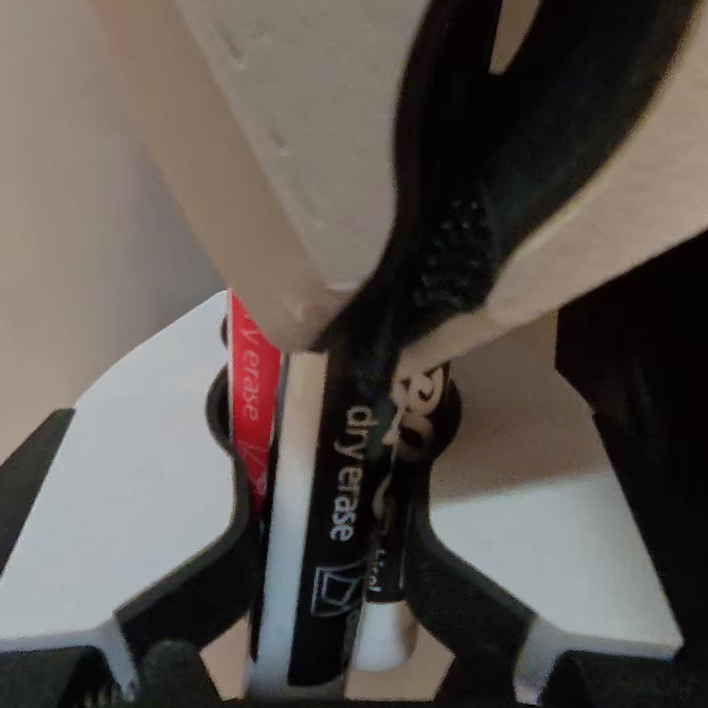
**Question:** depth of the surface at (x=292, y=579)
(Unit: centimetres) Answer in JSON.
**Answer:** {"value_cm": 8.6}

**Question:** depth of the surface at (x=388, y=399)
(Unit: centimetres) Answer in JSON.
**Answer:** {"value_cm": 7.6}

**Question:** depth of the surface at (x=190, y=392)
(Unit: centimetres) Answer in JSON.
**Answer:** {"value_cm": 9.7}

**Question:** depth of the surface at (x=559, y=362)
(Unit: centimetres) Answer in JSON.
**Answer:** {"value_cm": 28.6}

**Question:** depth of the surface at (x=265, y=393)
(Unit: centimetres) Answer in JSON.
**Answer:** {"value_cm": 8.8}

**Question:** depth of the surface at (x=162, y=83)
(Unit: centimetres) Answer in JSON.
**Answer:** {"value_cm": 3.5}

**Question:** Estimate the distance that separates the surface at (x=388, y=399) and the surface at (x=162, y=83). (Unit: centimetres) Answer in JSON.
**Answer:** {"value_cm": 4.9}

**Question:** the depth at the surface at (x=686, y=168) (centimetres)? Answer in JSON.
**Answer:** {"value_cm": 3.8}

